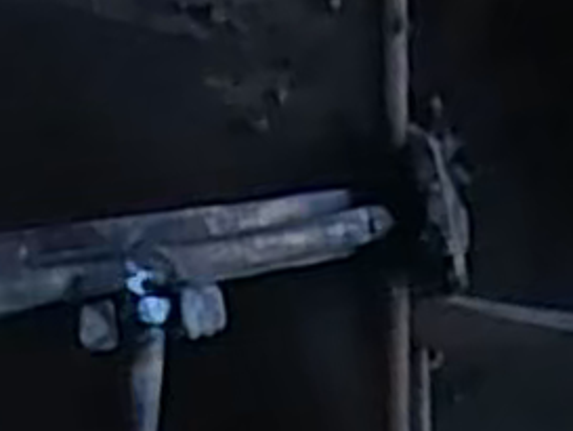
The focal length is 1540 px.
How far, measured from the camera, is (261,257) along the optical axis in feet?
0.663

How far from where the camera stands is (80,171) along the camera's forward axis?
0.894 ft

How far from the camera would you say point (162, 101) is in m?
0.271

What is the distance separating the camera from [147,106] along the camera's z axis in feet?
0.891

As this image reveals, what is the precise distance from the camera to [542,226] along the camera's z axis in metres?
0.265

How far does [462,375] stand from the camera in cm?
26.9

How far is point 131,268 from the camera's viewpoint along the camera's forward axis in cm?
18.8

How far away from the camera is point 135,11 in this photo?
273 millimetres

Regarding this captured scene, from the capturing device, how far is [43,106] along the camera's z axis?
275mm
